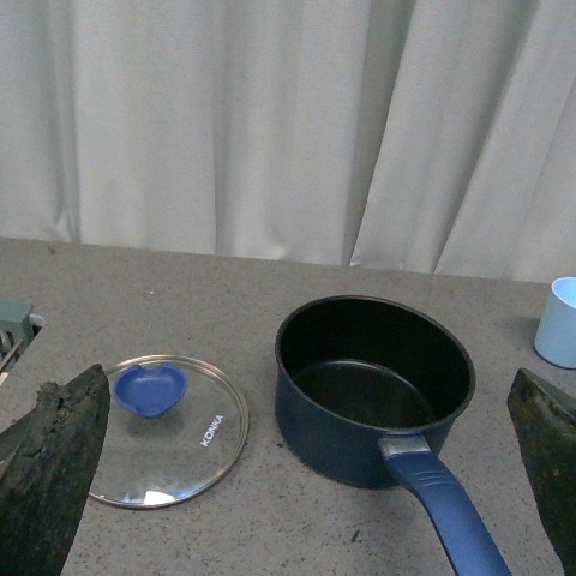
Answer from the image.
The distance from the gripper fingertips to the pot at x=377, y=381 is what? Measure in cm.

42.1

